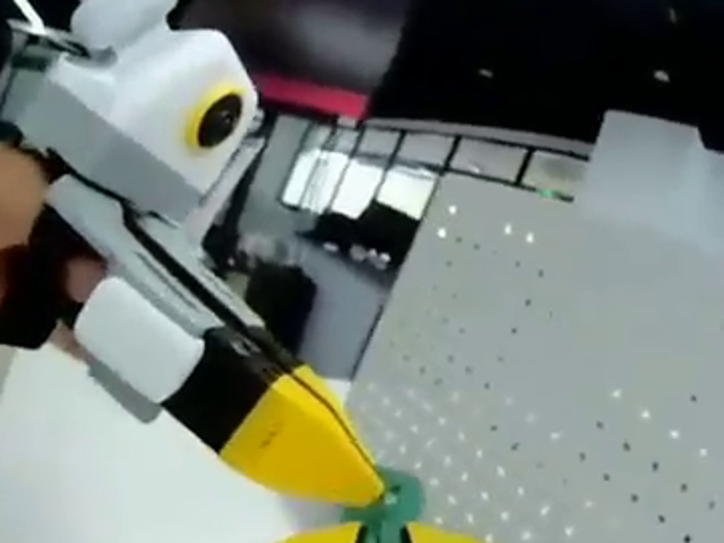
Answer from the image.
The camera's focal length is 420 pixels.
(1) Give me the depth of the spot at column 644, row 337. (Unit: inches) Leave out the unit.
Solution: 9
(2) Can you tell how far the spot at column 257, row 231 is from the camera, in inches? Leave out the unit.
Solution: 200
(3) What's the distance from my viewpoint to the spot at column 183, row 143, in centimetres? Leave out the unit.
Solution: 13
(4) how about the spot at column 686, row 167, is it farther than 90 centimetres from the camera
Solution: yes
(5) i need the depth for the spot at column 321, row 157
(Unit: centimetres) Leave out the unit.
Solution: 568
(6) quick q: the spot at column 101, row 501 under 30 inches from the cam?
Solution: yes
